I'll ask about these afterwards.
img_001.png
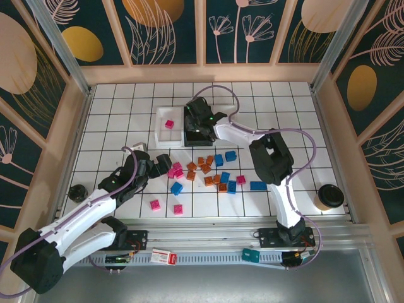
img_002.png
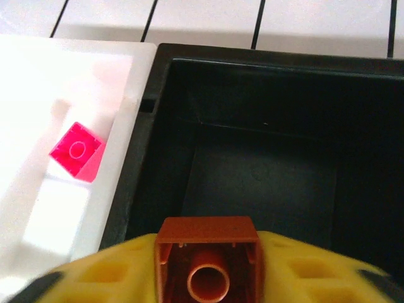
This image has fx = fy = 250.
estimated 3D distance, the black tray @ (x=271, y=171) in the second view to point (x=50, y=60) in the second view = 15 centimetres
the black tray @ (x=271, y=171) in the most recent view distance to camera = 17 centimetres
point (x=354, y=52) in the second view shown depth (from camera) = 19 centimetres
